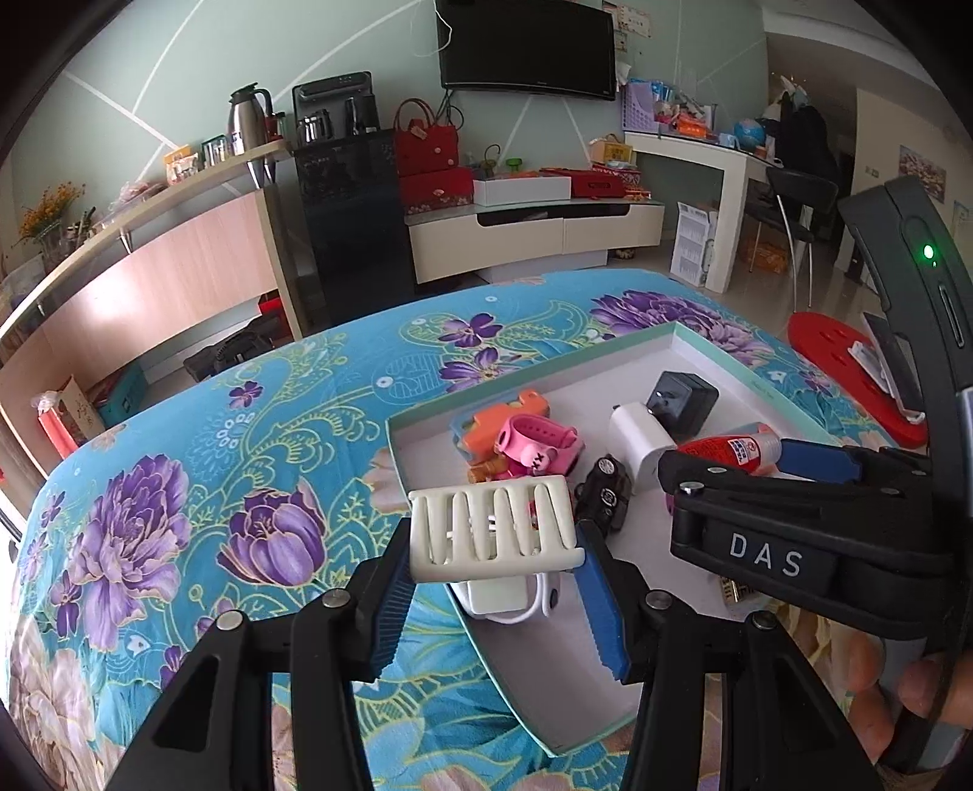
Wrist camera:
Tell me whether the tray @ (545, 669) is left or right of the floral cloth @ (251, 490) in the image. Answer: right
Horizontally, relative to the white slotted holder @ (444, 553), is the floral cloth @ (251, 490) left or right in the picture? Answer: left
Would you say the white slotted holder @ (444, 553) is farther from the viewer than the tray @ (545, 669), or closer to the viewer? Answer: closer
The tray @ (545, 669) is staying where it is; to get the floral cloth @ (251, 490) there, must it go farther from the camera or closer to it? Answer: closer
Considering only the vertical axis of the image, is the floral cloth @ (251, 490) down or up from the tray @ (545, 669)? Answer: up
